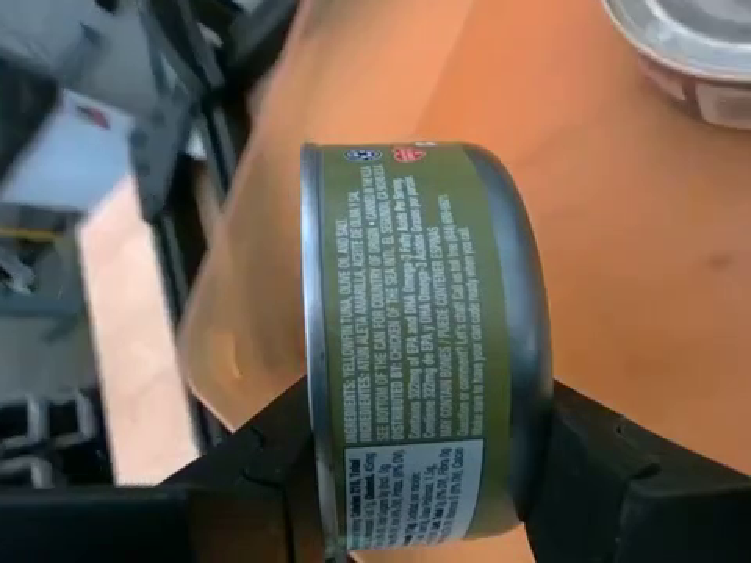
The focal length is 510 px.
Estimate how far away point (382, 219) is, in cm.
7.9
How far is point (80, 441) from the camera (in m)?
1.486
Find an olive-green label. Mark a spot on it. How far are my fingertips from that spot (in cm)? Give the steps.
Where the fingertips would meet: at (414, 375), depth ≈ 11.0 cm
Olive-green label: at (420, 313), depth ≈ 7.2 cm
Ahead = object depth - fingertip depth = 7.2 - 11.0 = -3.8 cm
Right of the fingertips ≈ -0.3 cm
Down from the fingertips ≈ -1.5 cm
Straight-line distance = sqrt(ahead^2 + right^2 + down^2) = sqrt((-3.8)^2 + (-0.3)^2 + (-1.5)^2) = 4.1 cm
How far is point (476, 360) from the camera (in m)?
0.072
